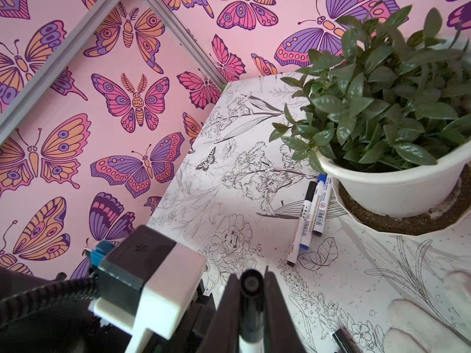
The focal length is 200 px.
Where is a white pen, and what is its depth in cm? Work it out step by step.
Position in the image: (293, 254)
Opposite edges: (290, 265), (312, 181)
Apparent size = √((312 − 290)² + (265 − 181)²) = 87 px
Physical size ≈ 13.5 cm
Depth = focal length × physical size / apparent size = 200 × 13.5 / 87 = 31.0 cm
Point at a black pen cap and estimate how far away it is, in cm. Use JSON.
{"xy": [313, 183], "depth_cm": 34.8}
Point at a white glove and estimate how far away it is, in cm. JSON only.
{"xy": [417, 322], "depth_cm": 21.2}
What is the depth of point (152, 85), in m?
0.648
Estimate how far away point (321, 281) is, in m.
0.284
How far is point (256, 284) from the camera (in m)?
0.086
